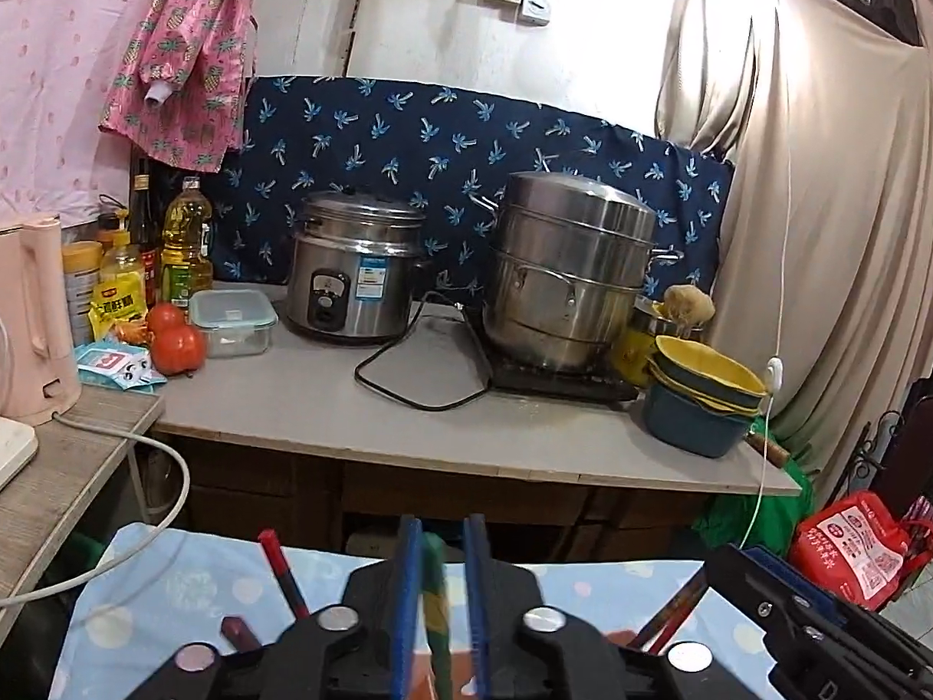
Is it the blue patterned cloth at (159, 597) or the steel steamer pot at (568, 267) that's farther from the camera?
the steel steamer pot
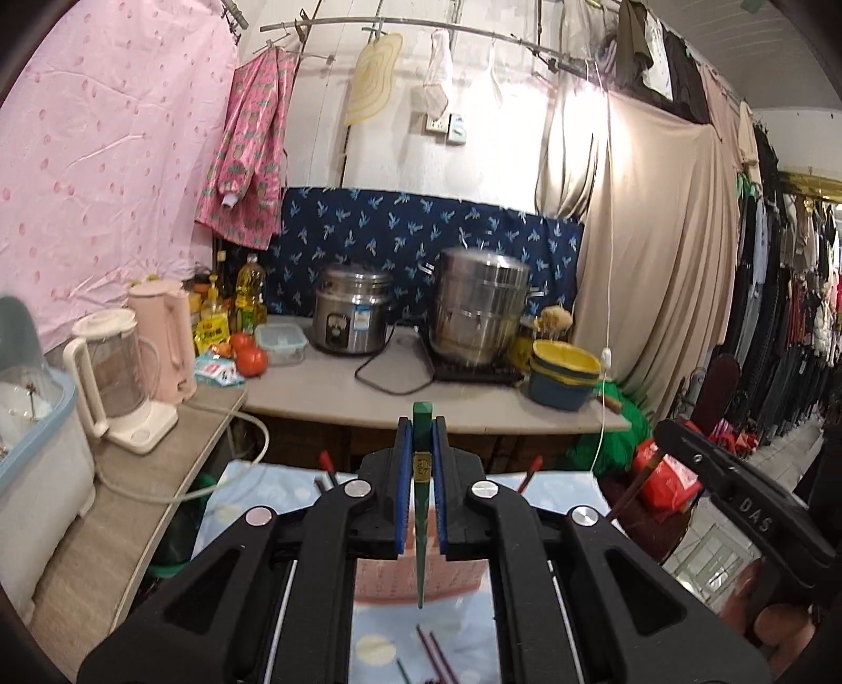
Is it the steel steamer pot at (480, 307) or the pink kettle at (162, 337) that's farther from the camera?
the steel steamer pot
